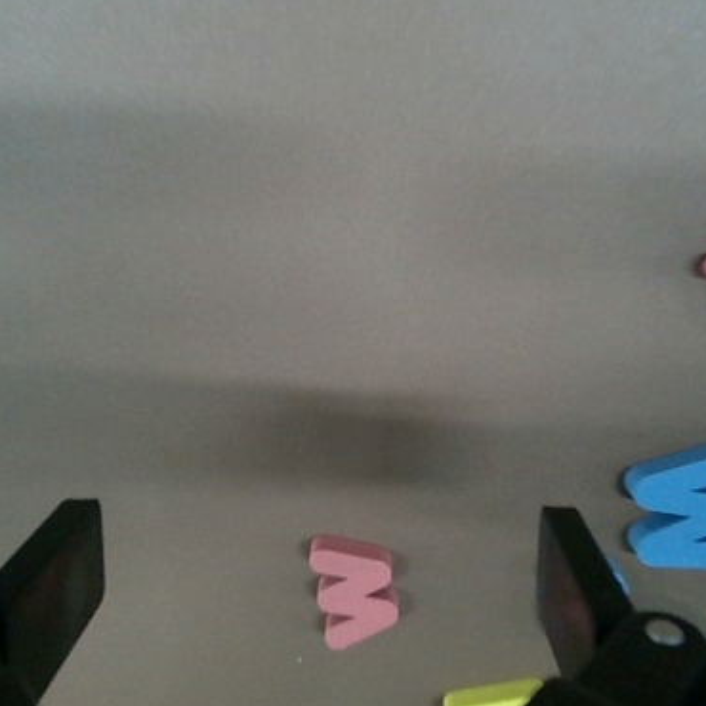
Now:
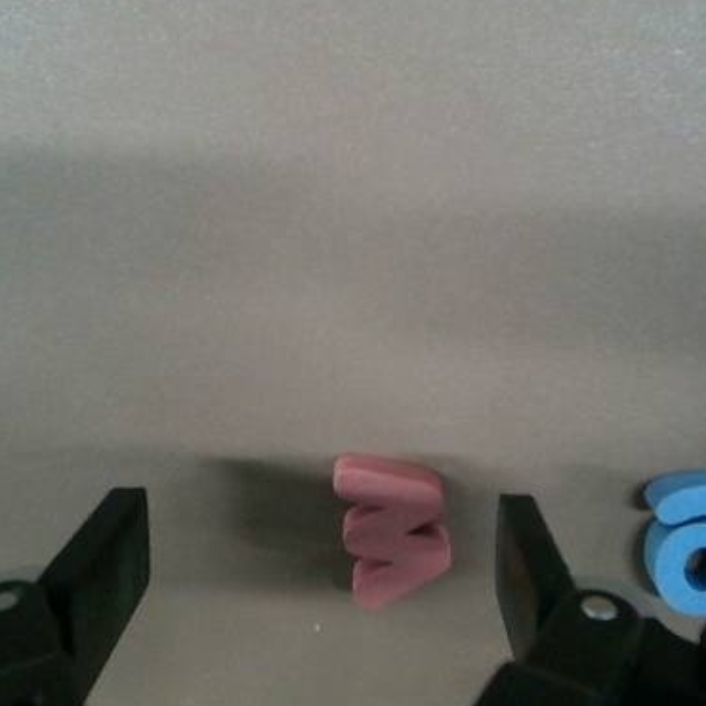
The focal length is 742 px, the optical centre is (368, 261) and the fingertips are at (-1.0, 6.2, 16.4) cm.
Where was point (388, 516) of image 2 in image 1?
[350, 584]
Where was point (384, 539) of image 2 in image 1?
[348, 600]
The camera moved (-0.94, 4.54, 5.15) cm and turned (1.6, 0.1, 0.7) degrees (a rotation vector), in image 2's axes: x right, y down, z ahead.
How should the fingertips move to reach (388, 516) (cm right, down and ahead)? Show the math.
Same point in image 1: (350, 584)
Lens distortion: small
Corrected for the turn = (350, 584) rotated by (-1.6, -0.1, -0.7) degrees = (353, 609)
Parallax in y = 609 - 516 = 93 px
Pixels from centre = 609 - 261 = 348 px
Depth = (focal length * move down - pixels from centre * move ahead) / parallax = (742 * 4.54 - 348 * 5.15) / 93 = (3368.68 - 1792.2) / 93 = 1576.48 / 93 = 17.0 cm
Right of the camera = (x - centre x) * depth / focal length = (388 - 368) * 17.0 / 742 = 0.5 cm
Down from the camera = (y - centre y) * depth / focal length = (516 - 261) * 17.0 / 742 = 5.8 cm
Offset = (right, down, depth) - fingertips = (0.5, 5.8, 17.0) - (-1.0, 6.2, 16.4) = (1.5, -0.4, 0.6) cm
Between the fingers? maybe
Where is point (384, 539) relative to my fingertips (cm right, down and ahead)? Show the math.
Same point in image 1: (348, 600)
Lens distortion: small
Corrected for the turn = (348, 600) rotated by (-1.6, -0.1, -0.7) degrees = (351, 626)
Parallax in y = 626 - 539 = 87 px
Pixels from centre = 626 - 261 = 365 px
Depth = (focal length * move down - pixels from centre * move ahead) / parallax = (742 * 4.54 - 365 * 5.15) / 87 = (3368.68 - 1879.75) / 87 = 1488.93 / 87 = 17.1 cm
Right of the camera = (x - centre x) * depth / focal length = (384 - 368) * 17.1 / 742 = 0.4 cm
Down from the camera = (y - centre y) * depth / focal length = (539 - 261) * 17.1 / 742 = 6.4 cm
Offset = (right, down, depth) - fingertips = (0.4, 6.4, 17.1) - (-1.0, 6.2, 16.4) = (1.4, 0.2, 0.7) cm
Between the fingers? maybe
